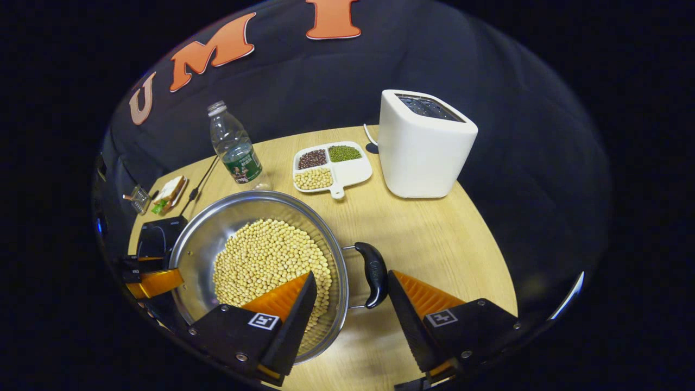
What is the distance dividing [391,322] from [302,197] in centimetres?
27.0

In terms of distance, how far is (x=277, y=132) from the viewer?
566 millimetres

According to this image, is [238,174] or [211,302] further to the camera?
[238,174]

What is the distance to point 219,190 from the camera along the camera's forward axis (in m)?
0.369

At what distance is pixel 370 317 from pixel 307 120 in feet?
2.089

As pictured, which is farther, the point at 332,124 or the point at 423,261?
the point at 332,124

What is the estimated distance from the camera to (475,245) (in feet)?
0.726

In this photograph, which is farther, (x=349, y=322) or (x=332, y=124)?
(x=332, y=124)

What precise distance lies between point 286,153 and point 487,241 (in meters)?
0.507

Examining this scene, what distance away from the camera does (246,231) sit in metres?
0.248

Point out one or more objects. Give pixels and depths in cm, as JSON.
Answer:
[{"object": "pot", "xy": [200, 255], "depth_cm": 21.1}]

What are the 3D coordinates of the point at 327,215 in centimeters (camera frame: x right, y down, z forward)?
(-2.9, 0.6, 28.7)

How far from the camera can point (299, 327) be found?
8.7cm

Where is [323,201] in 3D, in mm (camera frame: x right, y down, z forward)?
(-38, -21, 309)

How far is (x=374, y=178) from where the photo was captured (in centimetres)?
33.6

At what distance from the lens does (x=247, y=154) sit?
0.824ft

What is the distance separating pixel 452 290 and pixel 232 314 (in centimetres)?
24.4

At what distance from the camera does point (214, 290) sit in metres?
0.198
